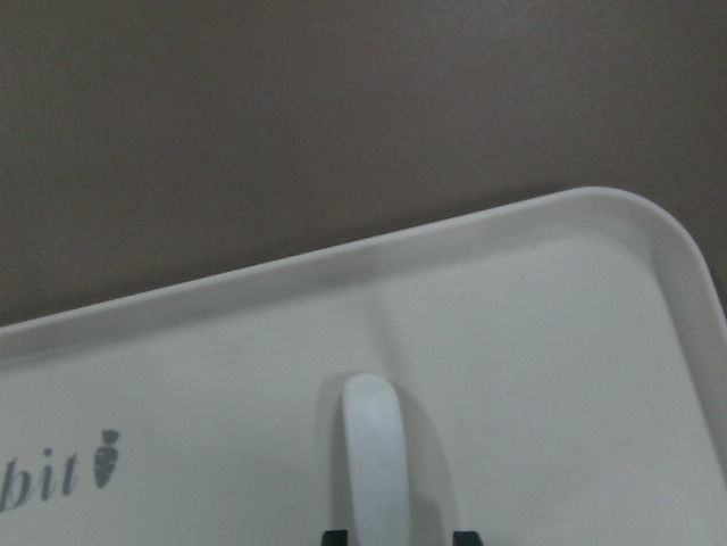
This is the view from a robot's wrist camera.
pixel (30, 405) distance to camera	6 inches
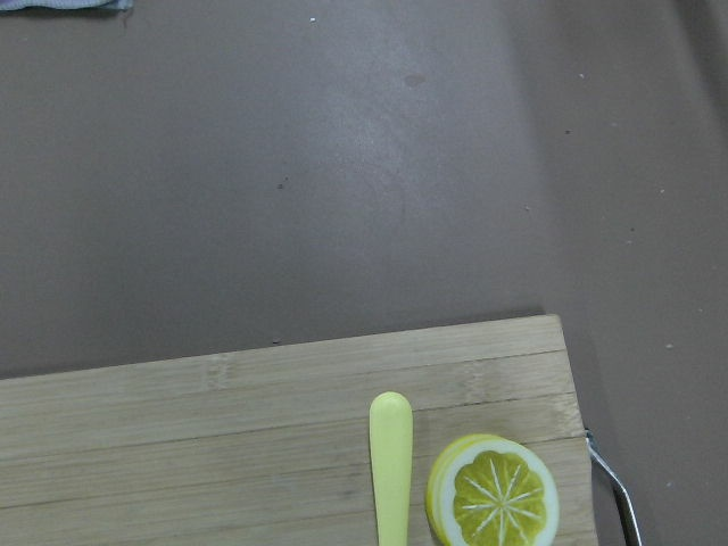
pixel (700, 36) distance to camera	14 inches
